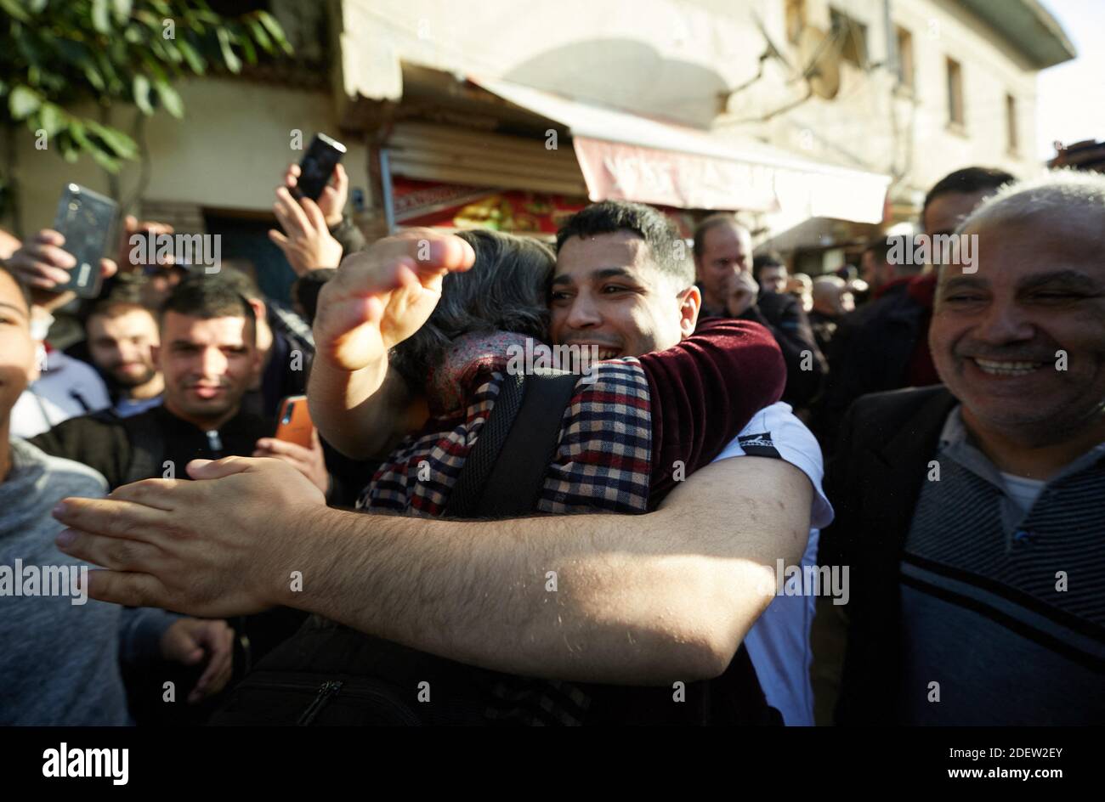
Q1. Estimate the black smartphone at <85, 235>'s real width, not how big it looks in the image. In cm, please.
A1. 7.5

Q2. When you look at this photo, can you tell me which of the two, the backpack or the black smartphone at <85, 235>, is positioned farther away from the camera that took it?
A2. black smartphone

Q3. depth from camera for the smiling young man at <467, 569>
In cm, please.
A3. 41.1

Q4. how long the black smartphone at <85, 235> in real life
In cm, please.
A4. 14.7

